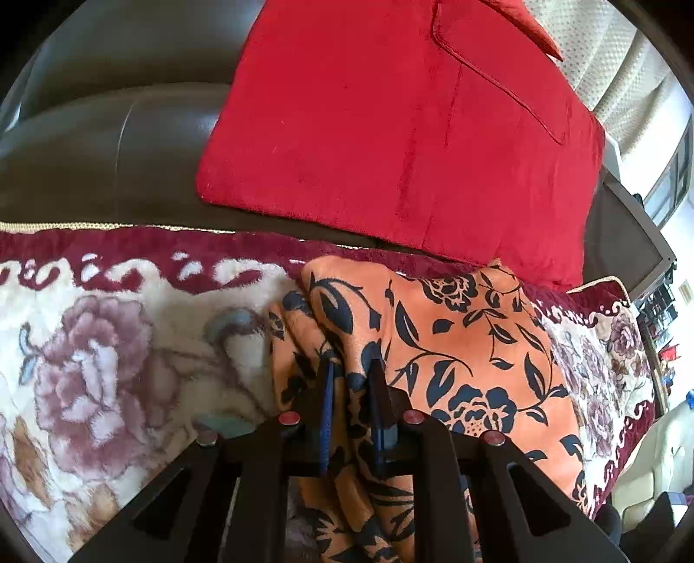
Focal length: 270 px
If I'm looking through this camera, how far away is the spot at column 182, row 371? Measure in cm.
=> I'd say 13.8 centimeters.
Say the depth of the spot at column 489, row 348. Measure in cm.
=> Maybe 16.2 centimeters.
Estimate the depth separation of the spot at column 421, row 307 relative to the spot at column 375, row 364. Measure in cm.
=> Depth difference is 6.5 centimeters.
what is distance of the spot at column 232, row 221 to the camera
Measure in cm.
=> Looks like 24.8 centimeters.
